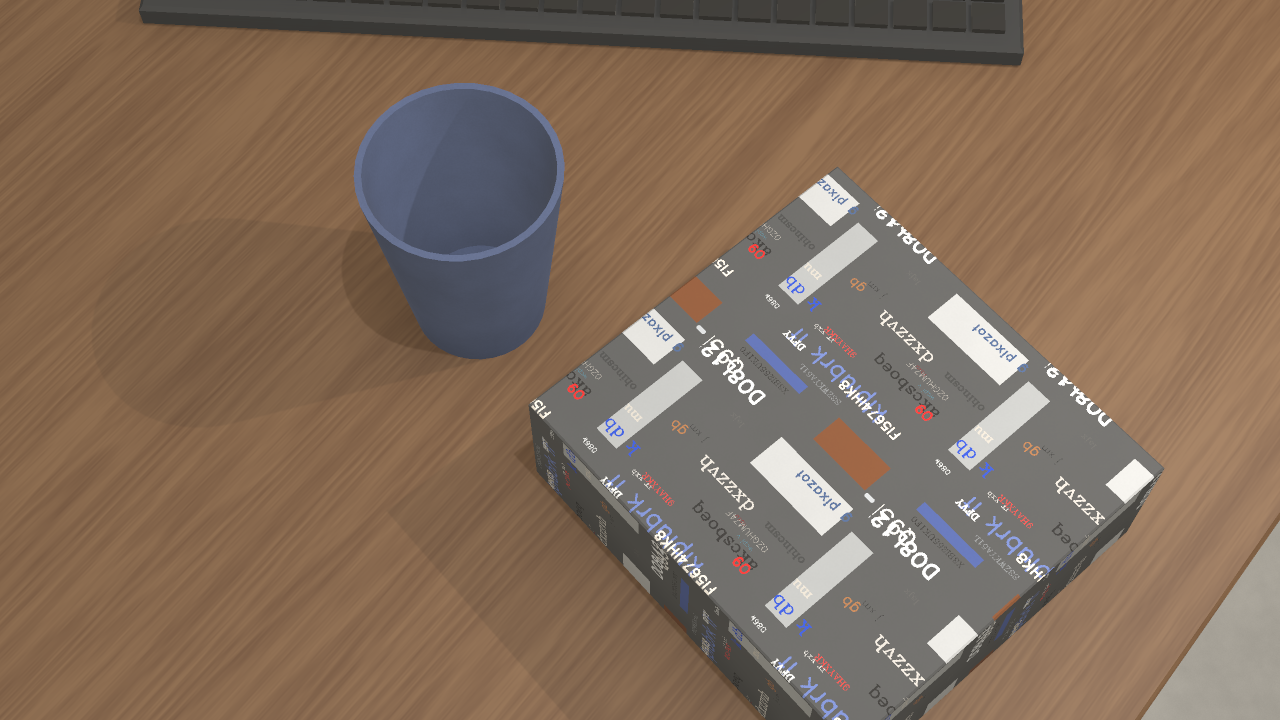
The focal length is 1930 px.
Comparing the point at (779, 91) with the box near (838, 465), the nearer to the camera is the box near (838, 465).
Of the point at (757, 315) and the point at (756, 30), the one with the larger depth is the point at (756, 30).
The vector from the box near (838, 465) to the cup near (463, 202) has a length of 218 mm.
The depth at the cup near (463, 202) is 873 mm.
The real-world distance between the point at (779, 91) and the point at (757, 315) is approximately 177 mm.
Seen from the camera, the point at (960, 346) lies at a depth of 802 mm.
In this image, the depth of the point at (1110, 327) is roughly 885 mm.
